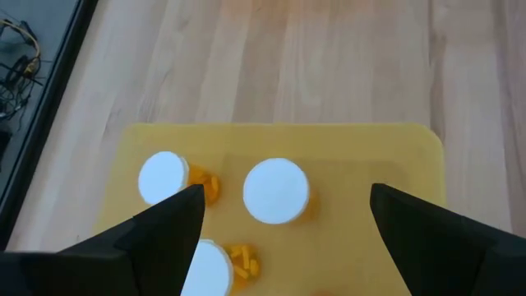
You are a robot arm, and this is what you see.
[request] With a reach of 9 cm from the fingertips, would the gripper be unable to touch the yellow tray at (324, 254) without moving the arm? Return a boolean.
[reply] true
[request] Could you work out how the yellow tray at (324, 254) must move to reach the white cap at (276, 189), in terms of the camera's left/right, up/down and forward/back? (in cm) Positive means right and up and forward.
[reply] -4.1, 5.9, -4.1
